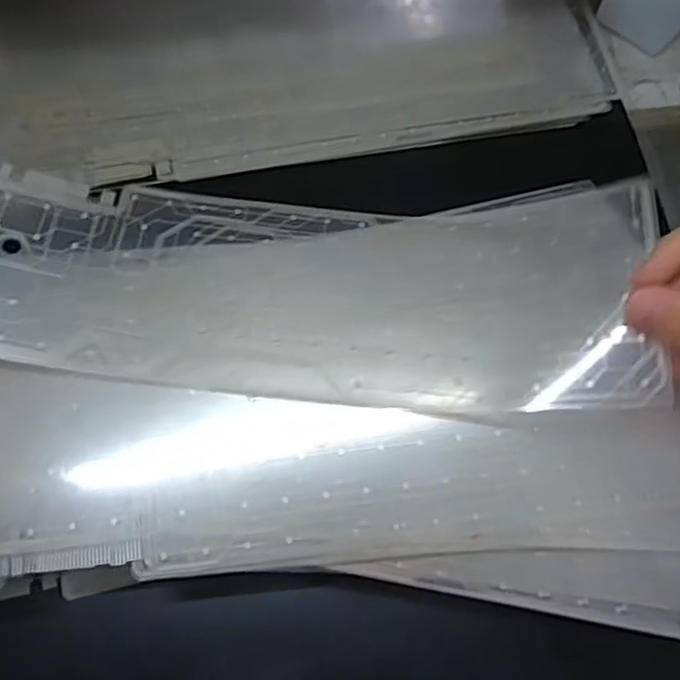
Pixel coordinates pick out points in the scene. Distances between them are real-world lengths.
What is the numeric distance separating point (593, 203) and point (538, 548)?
16.9 cm

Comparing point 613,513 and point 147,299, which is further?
point 147,299

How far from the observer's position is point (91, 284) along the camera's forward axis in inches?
13.07

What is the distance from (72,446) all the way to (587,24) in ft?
1.382

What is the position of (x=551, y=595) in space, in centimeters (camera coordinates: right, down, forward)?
(10.0, 12.1, 30.0)

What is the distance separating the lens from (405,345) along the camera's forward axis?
1.052ft

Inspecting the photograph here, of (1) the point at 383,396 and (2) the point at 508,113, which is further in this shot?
(2) the point at 508,113

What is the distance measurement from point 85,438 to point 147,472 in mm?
35

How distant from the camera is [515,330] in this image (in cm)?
31.4

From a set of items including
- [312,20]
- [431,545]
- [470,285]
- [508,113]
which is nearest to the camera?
[431,545]

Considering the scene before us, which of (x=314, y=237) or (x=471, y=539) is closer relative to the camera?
(x=471, y=539)

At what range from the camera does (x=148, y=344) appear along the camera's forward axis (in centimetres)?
32.4

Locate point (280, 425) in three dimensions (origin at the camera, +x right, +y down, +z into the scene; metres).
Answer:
(-0.028, 0.041, 0.308)

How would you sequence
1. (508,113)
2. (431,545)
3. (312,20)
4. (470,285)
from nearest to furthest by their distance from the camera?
(431,545) < (470,285) < (508,113) < (312,20)

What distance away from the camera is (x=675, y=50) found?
45.3 cm

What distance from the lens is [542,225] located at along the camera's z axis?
32.6cm

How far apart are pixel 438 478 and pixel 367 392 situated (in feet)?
0.173

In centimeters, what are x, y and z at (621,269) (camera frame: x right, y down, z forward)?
(13.0, -3.2, 29.6)

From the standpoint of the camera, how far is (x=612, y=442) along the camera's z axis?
30.5 centimetres

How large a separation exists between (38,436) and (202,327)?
92 mm

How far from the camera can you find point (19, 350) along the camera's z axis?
31.3 cm

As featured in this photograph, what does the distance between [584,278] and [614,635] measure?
0.560ft

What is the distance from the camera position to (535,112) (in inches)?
16.37
